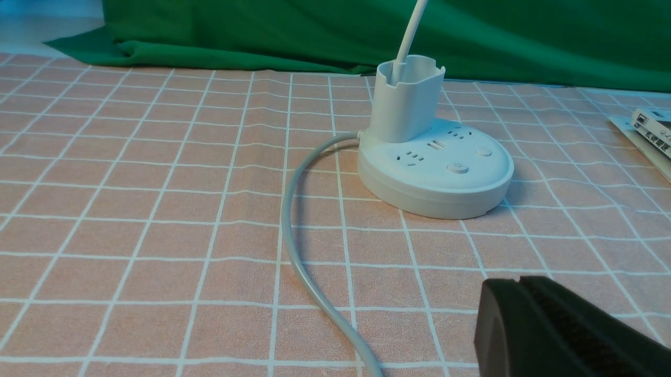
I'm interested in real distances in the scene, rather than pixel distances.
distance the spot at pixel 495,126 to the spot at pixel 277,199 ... 270mm.
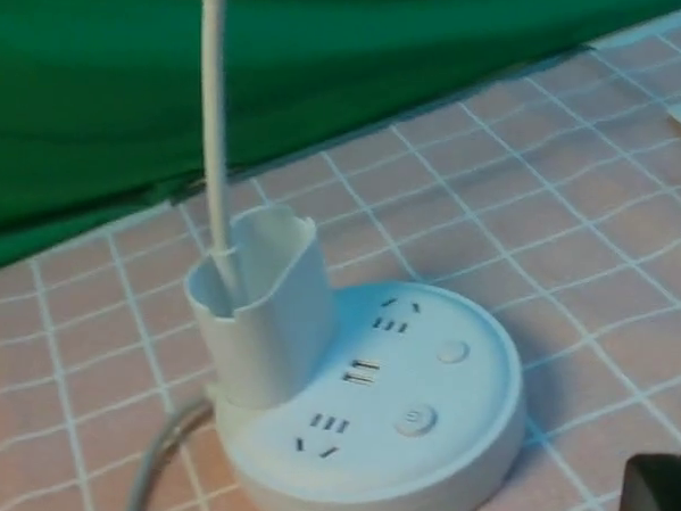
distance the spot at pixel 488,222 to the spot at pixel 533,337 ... 90mm.
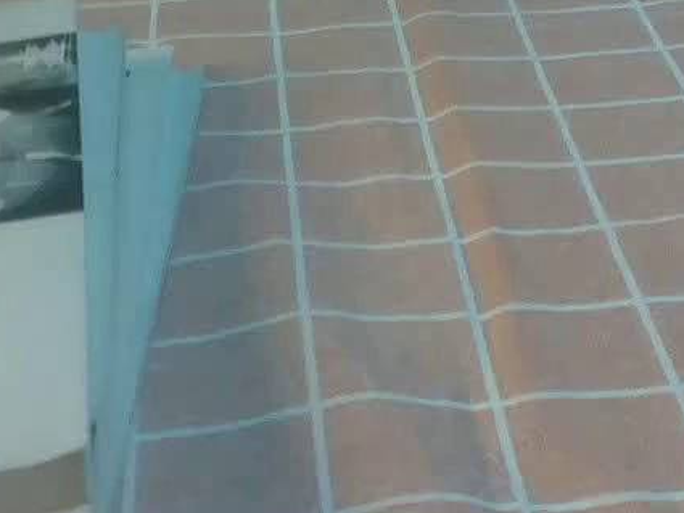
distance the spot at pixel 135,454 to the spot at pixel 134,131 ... 137mm.
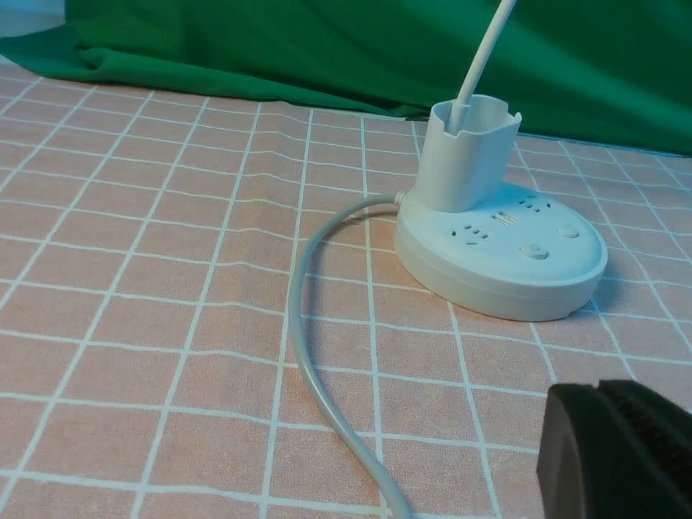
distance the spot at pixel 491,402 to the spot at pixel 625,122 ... 394mm.
